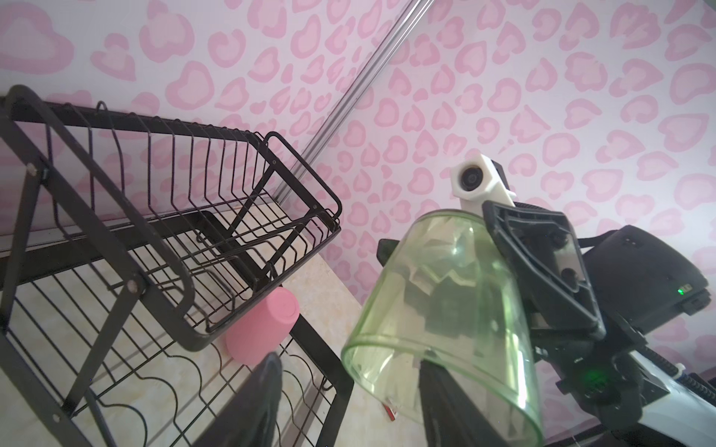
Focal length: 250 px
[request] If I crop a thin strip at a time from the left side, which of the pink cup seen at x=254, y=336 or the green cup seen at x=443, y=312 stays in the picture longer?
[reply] The green cup
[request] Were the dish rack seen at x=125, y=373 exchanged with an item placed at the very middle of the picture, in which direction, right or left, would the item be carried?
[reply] Left
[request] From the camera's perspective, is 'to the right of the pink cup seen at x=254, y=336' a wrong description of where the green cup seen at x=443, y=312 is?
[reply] No
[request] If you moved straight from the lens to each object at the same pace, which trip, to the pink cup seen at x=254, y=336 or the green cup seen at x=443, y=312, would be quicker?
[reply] The green cup
